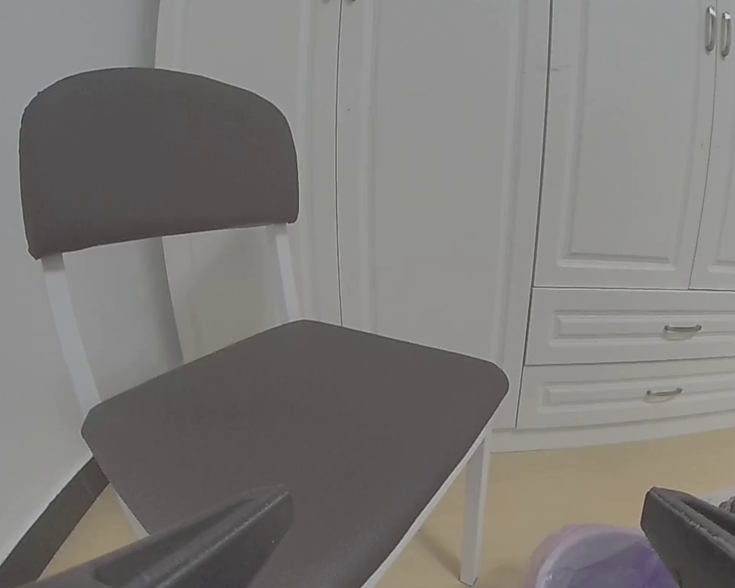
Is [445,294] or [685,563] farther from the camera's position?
[445,294]

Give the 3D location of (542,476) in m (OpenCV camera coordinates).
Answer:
(0.399, 0.439, 0.798)

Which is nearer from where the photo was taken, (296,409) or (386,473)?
(386,473)

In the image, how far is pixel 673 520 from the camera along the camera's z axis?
0.059 meters

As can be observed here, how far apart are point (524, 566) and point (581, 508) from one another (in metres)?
0.204

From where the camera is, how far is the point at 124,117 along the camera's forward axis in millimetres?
406

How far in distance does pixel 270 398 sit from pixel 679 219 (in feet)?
2.827

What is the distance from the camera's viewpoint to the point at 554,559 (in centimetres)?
37.1

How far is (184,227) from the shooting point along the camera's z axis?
49.9cm

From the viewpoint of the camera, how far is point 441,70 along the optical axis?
657mm

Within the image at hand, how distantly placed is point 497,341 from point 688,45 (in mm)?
781

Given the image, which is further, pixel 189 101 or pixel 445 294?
pixel 445 294

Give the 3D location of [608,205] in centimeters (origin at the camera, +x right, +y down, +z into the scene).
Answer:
(48.4, -18.8, 68.1)

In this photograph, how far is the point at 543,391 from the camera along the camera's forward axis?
2.709ft

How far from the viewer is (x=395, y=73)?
26.44 inches

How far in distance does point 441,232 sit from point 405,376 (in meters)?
0.384

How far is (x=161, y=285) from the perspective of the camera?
3.641ft

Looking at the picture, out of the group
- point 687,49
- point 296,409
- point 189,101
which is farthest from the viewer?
point 687,49

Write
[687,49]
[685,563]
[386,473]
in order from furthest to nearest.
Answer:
[687,49]
[386,473]
[685,563]

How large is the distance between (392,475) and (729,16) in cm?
109.0

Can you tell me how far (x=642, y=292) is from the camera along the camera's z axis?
2.343ft

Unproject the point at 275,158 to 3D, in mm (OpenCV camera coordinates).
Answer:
(-145, -204, 584)

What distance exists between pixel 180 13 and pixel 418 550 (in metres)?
1.165
